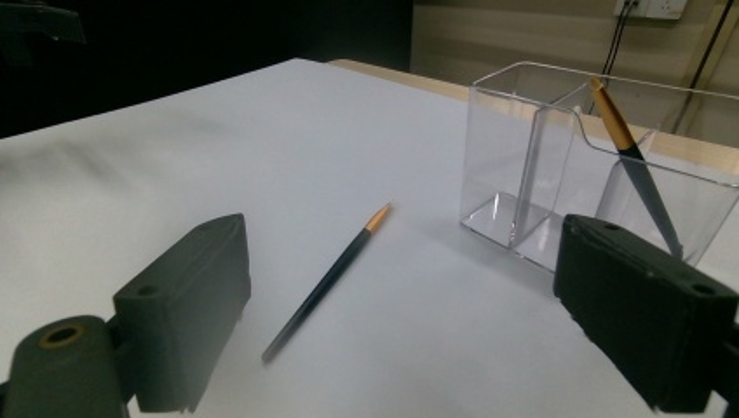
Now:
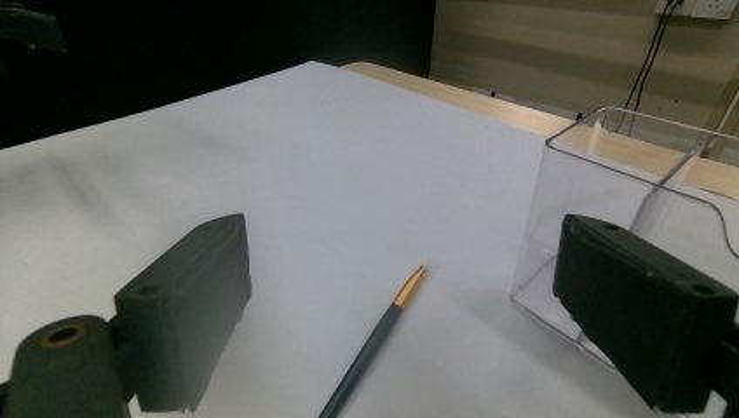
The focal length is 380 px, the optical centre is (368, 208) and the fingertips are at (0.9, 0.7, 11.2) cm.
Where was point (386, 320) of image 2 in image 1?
[357, 241]
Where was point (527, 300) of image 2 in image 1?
[472, 223]
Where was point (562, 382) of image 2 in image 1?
[495, 274]
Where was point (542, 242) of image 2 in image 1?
[485, 184]
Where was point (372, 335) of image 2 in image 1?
[345, 250]
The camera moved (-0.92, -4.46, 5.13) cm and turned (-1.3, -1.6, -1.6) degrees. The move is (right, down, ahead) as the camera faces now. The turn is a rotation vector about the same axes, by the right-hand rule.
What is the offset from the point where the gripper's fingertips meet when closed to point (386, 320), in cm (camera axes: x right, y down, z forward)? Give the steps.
Match in image 1: (357, 241)
Lens distortion: small
Corrected for the turn = (357, 241) rotated by (1.3, 1.6, 1.6) degrees = (367, 232)
Disparity in y = 232 - 320 = -88 px
Pixels from centre = 232 - 208 = 24 px
Depth = (focal length * move down - pixels from centre * move ahead) / disparity = (380 * (-4.46) - 24 * 5.13) / (-88) = (-1694.8 - 123.12) / (-88) = -1817.92 / (-88) = 20.7 cm
Right of the camera = (x - centre x) * depth / focal length = (386 - 368) * 20.7 / 380 = 1.0 cm
Down from the camera = (y - centre y) * depth / focal length = (320 - 208) * 20.7 / 380 = 6.1 cm
Offset = (right, down, depth) - fingertips = (1.0, 6.1, 20.7) - (0.9, 0.7, 11.2) = (0.1, 5.4, 9.5) cm
Between the fingers? no
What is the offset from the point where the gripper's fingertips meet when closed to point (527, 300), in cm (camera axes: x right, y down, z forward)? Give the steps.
Match in image 1: (472, 223)
Lens distortion: small
Corrected for the turn = (472, 223) rotated by (1.3, 1.6, 1.6) degrees = (483, 218)
Disparity in y = 218 - 300 = -82 px
Pixels from centre = 218 - 208 = 10 px
Depth = (focal length * move down - pixels from centre * move ahead) / disparity = (380 * (-4.46) - 10 * 5.13) / (-82) = (-1694.8 - 51.3) / (-82) = -1746.1 / (-82) = 21.3 cm
Right of the camera = (x - centre x) * depth / focal length = (527 - 368) * 21.3 / 380 = 8.9 cm
Down from the camera = (y - centre y) * depth / focal length = (300 - 208) * 21.3 / 380 = 5.2 cm
Offset = (right, down, depth) - fingertips = (8.9, 5.2, 21.3) - (0.9, 0.7, 11.2) = (8.0, 4.5, 10.1) cm
Between the fingers? no
